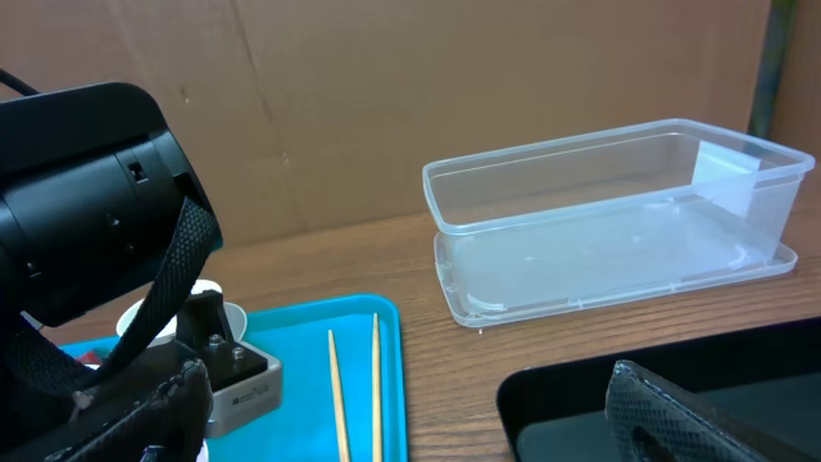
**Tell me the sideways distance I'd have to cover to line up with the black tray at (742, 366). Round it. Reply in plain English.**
In the left-right direction, the black tray is displaced from the claw by 9 in to the right.

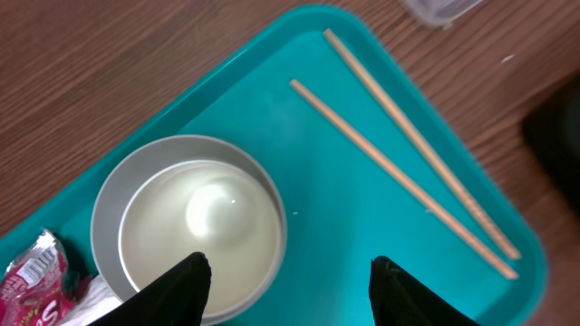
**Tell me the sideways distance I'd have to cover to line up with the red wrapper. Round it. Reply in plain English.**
In the left-right direction, the red wrapper is displaced from the claw by 7 in to the left.

